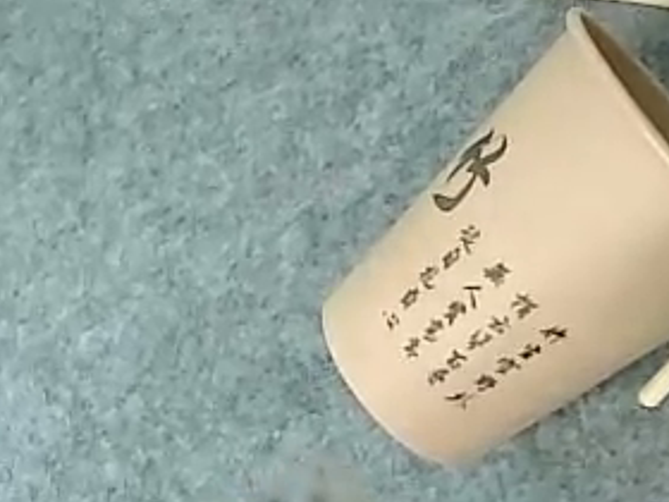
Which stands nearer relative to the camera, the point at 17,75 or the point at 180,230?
the point at 180,230

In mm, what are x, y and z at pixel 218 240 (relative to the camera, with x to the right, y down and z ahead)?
(-36, -3, 344)

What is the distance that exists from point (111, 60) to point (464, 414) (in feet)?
0.728

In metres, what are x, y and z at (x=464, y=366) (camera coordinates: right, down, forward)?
(0.028, 0.025, 0.226)

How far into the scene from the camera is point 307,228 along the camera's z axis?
32.6cm

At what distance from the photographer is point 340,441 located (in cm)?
29.8

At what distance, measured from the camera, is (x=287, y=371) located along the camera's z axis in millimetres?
315

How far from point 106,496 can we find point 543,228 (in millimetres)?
189

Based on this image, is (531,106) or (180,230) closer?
(531,106)

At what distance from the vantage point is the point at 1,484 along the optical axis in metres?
0.365

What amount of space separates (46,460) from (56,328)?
0.045m

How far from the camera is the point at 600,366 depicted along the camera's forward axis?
0.225 meters

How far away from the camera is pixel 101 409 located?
1.149ft

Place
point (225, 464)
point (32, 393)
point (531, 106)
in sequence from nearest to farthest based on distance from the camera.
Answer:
point (531, 106)
point (225, 464)
point (32, 393)

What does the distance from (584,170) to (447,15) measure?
5.08 inches

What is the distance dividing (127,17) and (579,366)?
0.792 feet

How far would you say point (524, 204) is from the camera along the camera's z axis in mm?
213

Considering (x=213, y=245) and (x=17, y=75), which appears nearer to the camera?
(x=213, y=245)

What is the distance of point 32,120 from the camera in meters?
0.412

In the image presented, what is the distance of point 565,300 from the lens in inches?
8.35

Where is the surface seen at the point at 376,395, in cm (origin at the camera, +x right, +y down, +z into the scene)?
(0.9, 3.2, 23.7)

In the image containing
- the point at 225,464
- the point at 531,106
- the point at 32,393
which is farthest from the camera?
the point at 32,393

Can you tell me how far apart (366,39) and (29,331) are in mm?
154
